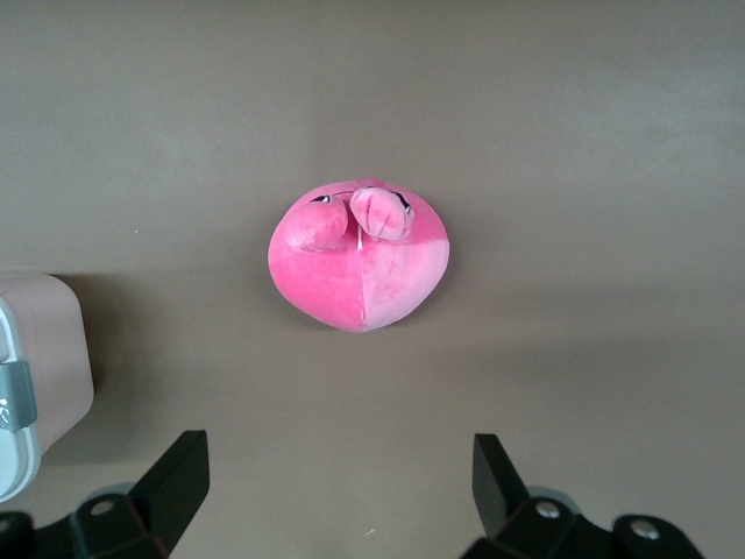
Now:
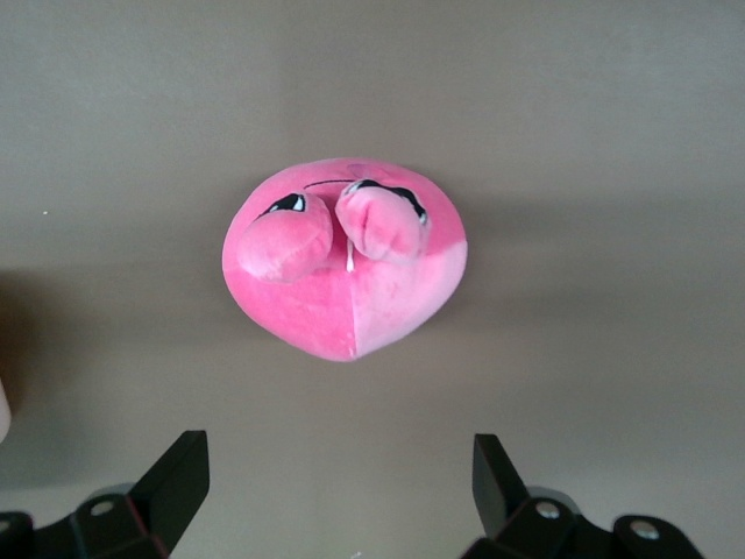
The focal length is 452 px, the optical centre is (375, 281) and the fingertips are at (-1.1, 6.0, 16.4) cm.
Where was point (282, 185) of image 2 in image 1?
[313, 196]
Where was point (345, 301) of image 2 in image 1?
[356, 271]
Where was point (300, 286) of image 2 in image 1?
[325, 263]
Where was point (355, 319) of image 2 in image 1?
[364, 285]
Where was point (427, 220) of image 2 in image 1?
[410, 211]
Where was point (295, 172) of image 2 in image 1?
[322, 189]
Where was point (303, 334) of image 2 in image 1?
[326, 302]
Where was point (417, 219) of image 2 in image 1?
[403, 208]
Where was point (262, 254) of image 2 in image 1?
[302, 227]
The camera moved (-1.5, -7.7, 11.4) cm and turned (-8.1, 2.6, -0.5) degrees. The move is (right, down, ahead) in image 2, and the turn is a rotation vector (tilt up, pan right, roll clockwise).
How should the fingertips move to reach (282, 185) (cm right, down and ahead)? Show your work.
Match in image 1: (313, 196)
Lens distortion: small
Without the rotation = (313, 196) rotated by (8.1, -2.6, 0.5) degrees = (290, 126)
Parallax in y = 126 − 185 = -59 px
Pixels from centre = 126 − 281 = -155 px
Depth = (focal length × move down − pixels from centre × move ahead) ÷ parallax = (452 × (-7.7) − (-155) × 11.4) ÷ (-59) = (-3480.4 − (-1767)) ÷ (-59) = -1713.4 ÷ (-59) = 29.0 cm
Right of the camera = (x − centre x) × depth ÷ focal length = (282 − 375) × 29.0 ÷ 452 = -6.0 cm
Down from the camera = (y − centre y) × depth ÷ focal length = (185 − 281) × 29.0 ÷ 452 = -6.2 cm
From the fingertips = (right, down, depth) − fingertips = (-6.0, -6.2, 29.0) − (-1.1, 6.0, 16.4) = (-4.9, -12.2, 12.6) cm
Between the fingers? no
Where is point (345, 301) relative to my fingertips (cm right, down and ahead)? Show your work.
Match in image 1: (356, 271)
Lens distortion: small
Without the rotation = (356, 271) rotated by (8.1, -2.6, 0.5) degrees = (335, 206)
Parallax in y = 206 − 301 = -95 px
Pixels from centre = 206 − 281 = -75 px
Depth = (focal length × move down − pixels from centre × move ahead) ÷ parallax = (452 × (-7.7) − (-75) × 11.4) ÷ (-95) = (-3480.4 − (-855)) ÷ (-95) = -2625.4 ÷ (-95) = 27.6 cm
Right of the camera = (x − centre x) × depth ÷ focal length = (345 − 375) × 27.6 ÷ 452 = -1.8 cm
Down from the camera = (y − centre y) × depth ÷ focal length = (301 − 281) × 27.6 ÷ 452 = 1.2 cm
From the fingertips = (right, down, depth) − fingertips = (-1.8, 1.2, 27.6) − (-1.1, 6.0, 16.4) = (-0.7, -4.8, 11.2) cm
Between the fingers? no
